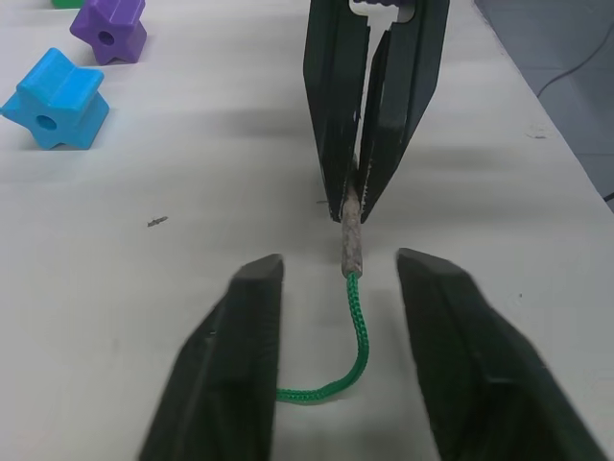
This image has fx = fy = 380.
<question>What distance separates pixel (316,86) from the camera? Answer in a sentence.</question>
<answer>Pixel (316,86) appears at a camera distance of 9.8 centimetres.</answer>
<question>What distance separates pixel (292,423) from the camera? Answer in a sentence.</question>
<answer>Pixel (292,423) appears at a camera distance of 10.1 centimetres.</answer>
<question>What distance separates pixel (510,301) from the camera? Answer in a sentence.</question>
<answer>Pixel (510,301) appears at a camera distance of 11.9 centimetres.</answer>
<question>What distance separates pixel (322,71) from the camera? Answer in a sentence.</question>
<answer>Pixel (322,71) appears at a camera distance of 9.7 centimetres.</answer>
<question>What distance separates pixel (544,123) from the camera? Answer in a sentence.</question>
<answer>Pixel (544,123) appears at a camera distance of 16.7 centimetres.</answer>
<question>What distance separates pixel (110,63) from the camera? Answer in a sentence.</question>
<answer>Pixel (110,63) appears at a camera distance of 21.7 centimetres.</answer>
